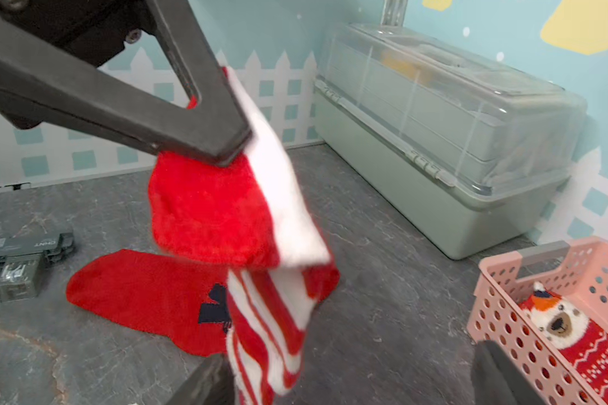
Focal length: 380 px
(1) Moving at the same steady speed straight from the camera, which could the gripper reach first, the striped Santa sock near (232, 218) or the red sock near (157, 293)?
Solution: the striped Santa sock
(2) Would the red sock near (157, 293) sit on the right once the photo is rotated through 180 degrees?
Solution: yes
